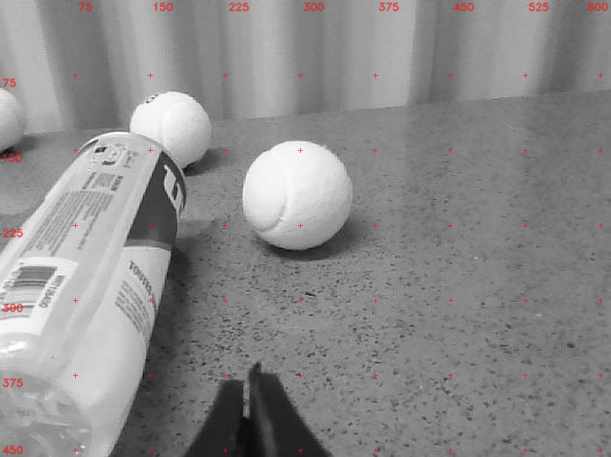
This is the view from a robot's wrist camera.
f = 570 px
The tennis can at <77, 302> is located 4 inches from the end effector's fingertips.
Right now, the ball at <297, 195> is 9 inches from the gripper tips.
